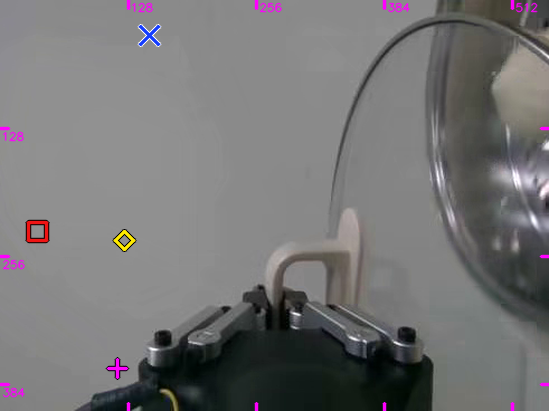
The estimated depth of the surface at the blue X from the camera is 52.6 centimeters.
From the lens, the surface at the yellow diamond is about 56.2 centimeters away.
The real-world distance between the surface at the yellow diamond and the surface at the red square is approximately 14.7 centimeters.
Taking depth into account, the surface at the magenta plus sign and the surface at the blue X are 52.9 centimeters apart.
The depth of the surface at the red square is 56.6 centimeters.
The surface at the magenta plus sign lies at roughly 58.8 centimeters from the camera.
